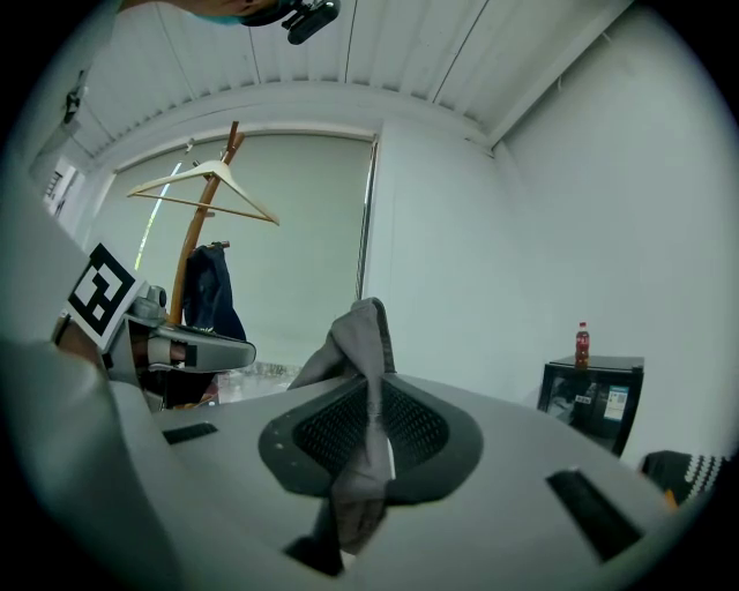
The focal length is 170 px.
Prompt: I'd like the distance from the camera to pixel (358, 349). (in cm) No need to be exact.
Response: 10 cm

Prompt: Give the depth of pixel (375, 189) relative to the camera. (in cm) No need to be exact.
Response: 87 cm

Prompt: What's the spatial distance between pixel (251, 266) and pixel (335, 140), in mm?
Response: 1153 mm

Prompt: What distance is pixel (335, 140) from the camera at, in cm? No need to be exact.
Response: 112 cm

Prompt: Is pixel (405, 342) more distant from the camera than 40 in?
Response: Nope

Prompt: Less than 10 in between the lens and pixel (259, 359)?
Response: Nope

